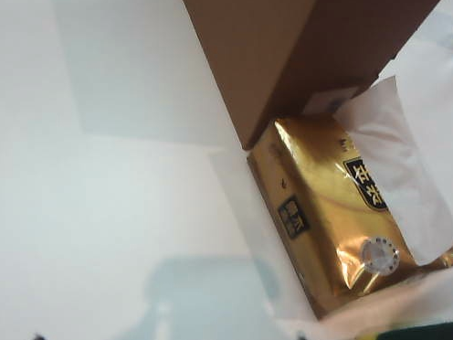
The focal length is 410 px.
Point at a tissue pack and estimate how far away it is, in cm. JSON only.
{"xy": [342, 236], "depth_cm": 26.3}
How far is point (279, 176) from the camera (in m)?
0.295
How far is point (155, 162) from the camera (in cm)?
32.3
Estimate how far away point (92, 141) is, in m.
0.320
